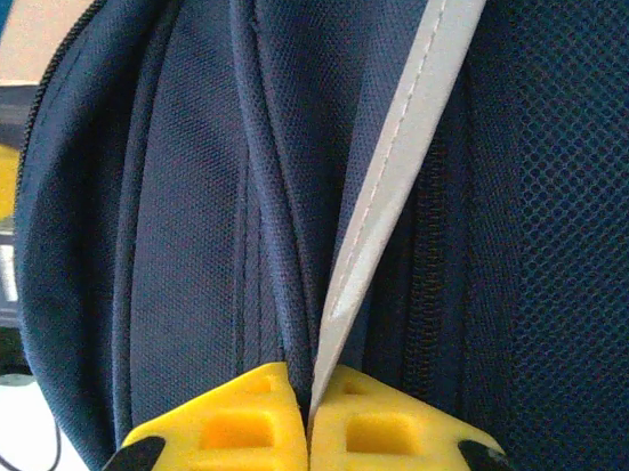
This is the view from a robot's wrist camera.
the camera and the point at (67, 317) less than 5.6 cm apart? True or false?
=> False
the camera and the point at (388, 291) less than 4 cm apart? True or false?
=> False
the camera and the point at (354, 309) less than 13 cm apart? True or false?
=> True
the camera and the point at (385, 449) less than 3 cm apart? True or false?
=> False
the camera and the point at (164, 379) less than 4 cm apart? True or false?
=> False
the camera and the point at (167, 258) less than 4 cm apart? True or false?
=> False
